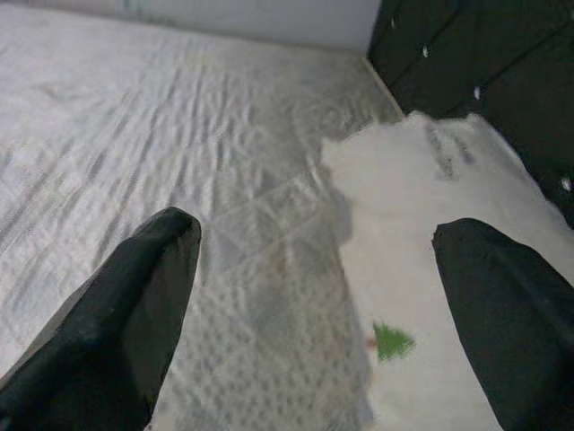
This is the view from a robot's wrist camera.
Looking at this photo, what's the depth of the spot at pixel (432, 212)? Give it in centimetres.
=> 46
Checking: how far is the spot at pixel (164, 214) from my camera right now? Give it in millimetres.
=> 93
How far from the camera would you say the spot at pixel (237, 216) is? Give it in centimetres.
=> 62
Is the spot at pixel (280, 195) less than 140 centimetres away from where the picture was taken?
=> Yes.
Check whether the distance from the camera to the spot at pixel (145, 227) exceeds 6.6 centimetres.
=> Yes.
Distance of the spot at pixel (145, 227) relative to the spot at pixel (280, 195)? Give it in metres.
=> 0.59
